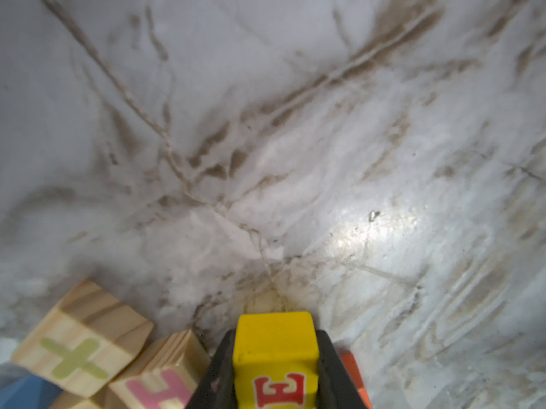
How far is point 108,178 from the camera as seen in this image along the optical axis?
0.239ft

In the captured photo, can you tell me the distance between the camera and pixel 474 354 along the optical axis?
104 millimetres

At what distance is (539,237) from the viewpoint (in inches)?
3.33

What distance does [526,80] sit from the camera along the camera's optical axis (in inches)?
2.64

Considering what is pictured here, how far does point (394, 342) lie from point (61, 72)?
0.148 metres

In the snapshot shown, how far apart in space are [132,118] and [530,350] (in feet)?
0.625

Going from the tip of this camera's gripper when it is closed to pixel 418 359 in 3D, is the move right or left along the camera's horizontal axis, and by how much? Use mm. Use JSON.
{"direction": "right", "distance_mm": 66}

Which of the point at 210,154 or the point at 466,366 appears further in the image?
the point at 466,366

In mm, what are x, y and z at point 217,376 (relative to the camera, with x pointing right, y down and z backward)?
(-17, 49, -69)

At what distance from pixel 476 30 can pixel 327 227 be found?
0.218ft

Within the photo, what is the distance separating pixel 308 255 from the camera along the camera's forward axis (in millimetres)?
84

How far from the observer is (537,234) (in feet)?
0.276

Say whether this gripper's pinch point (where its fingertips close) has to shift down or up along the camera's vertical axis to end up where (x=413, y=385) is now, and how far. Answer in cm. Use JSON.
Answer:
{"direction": "down", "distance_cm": 3.2}

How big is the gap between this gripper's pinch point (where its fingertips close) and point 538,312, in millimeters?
116

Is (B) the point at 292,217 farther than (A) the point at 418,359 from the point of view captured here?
No

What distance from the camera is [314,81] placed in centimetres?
6.6

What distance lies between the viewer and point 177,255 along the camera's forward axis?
82 mm

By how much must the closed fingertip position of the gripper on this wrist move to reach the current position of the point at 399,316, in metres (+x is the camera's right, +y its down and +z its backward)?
(0.051, -0.009, -0.002)

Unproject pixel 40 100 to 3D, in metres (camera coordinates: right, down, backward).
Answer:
(-0.063, -0.027, -0.065)

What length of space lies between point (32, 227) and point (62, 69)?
49 millimetres

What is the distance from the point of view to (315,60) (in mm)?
64

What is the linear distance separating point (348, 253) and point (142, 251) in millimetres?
74

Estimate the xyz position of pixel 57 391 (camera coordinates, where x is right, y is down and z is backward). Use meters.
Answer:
(-0.091, 0.074, -0.097)

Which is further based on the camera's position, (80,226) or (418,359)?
(418,359)

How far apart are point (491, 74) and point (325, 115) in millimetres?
49
